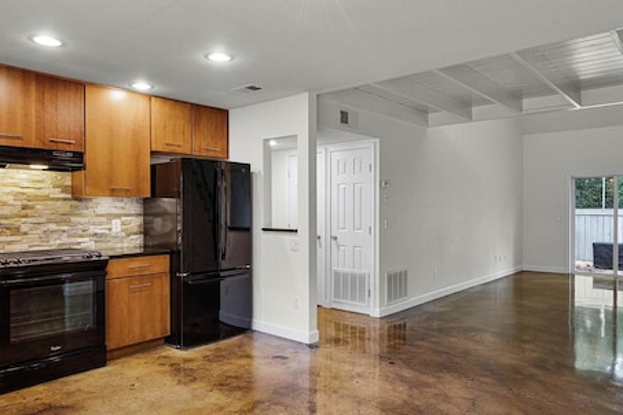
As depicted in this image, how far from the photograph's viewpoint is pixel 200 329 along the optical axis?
4561 millimetres

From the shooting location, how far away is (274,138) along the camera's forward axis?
16.0 feet

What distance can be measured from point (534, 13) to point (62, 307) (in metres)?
4.00

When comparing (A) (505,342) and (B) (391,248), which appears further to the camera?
(B) (391,248)

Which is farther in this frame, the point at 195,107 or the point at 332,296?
the point at 332,296

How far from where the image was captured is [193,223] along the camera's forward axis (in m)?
4.48

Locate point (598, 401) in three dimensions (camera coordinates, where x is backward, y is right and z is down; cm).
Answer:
(-325, 204, 138)

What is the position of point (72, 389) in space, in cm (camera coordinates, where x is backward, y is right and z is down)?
(-345, -182, 138)

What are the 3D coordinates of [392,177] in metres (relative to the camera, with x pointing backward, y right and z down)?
(-5.96, 1.06, -0.39)

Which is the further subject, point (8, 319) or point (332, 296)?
point (332, 296)

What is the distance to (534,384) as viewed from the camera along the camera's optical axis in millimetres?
3582

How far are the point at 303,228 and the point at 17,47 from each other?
279 centimetres

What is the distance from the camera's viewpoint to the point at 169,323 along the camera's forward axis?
4.52 m

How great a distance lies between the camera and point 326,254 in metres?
6.29

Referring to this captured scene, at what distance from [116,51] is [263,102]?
1833 millimetres

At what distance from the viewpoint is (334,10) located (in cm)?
265

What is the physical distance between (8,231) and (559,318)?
6086mm

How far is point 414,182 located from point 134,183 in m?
3.74

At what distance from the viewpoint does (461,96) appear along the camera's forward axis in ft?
19.2

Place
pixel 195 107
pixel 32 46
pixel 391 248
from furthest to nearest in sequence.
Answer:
pixel 391 248, pixel 195 107, pixel 32 46

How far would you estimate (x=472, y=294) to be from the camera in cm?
714

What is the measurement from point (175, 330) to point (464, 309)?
377 centimetres

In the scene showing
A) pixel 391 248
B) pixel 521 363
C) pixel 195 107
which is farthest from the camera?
pixel 391 248
